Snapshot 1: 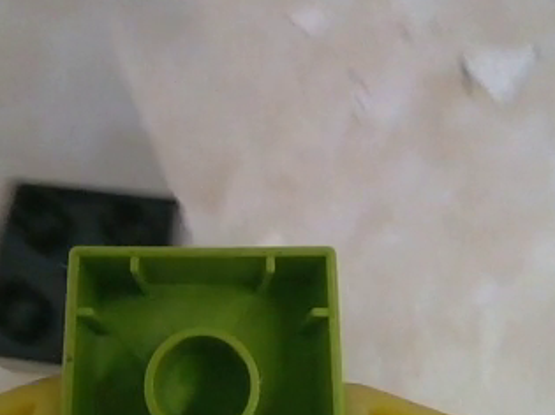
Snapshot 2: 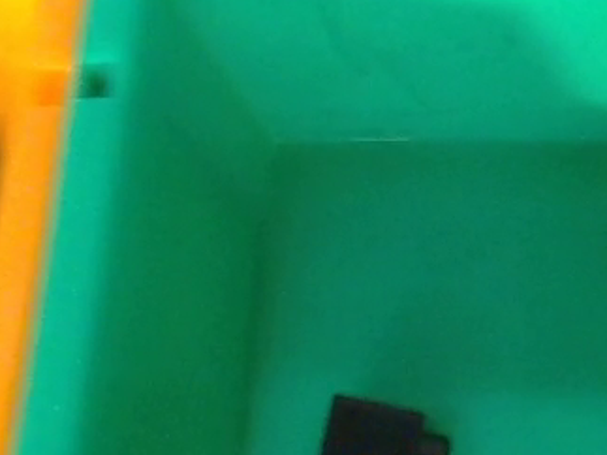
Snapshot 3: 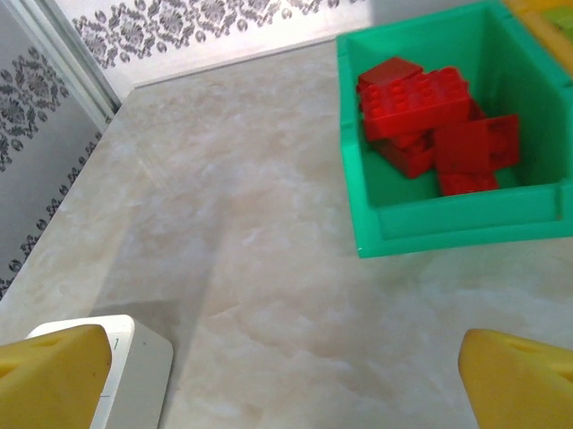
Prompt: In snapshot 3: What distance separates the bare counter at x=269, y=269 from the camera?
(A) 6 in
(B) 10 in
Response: B

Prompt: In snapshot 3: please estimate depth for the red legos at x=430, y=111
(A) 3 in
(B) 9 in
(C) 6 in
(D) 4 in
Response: B

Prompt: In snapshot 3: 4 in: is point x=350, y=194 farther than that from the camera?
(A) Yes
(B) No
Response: A

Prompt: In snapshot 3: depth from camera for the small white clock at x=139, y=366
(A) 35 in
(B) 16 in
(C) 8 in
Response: C

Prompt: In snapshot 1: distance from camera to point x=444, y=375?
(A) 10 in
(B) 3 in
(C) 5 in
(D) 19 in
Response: C

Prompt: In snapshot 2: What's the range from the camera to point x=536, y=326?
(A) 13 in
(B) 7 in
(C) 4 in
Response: B

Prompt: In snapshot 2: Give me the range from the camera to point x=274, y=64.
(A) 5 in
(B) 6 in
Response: B

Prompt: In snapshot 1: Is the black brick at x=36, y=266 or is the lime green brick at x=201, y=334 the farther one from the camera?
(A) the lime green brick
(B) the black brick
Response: B

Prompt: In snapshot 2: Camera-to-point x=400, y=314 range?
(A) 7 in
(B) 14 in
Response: A

